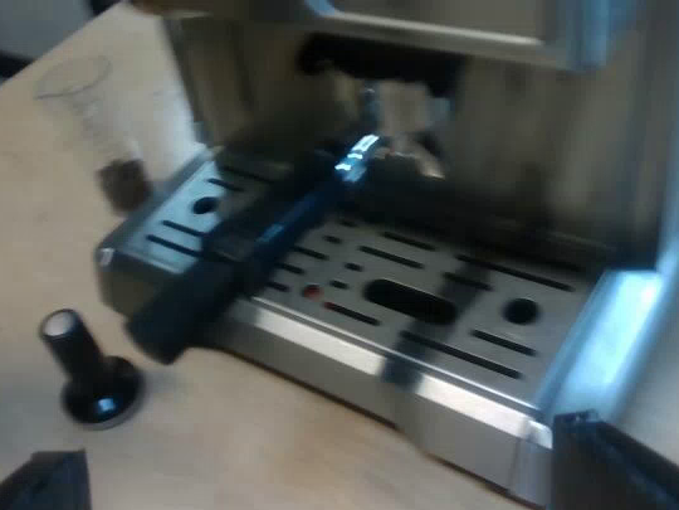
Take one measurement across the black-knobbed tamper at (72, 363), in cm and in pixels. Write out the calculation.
Physical size ≈ 7.1 cm
Opposite edges: (39, 333), (127, 413)
Apparent size = √((127 − 39)² + (413 − 333)²) = 119 px
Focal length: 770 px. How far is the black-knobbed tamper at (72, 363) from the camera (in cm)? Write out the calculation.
Depth = focal length × physical size / apparent size = 770 × 7.1 / 119 = 45.9 cm
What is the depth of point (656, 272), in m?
0.406
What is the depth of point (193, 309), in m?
0.293
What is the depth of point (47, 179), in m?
0.666
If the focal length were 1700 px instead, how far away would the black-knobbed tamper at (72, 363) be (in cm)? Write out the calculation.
Depth = focal length × physical size / apparent size = 1700 × 7.1 / 119 = 101.4 cm
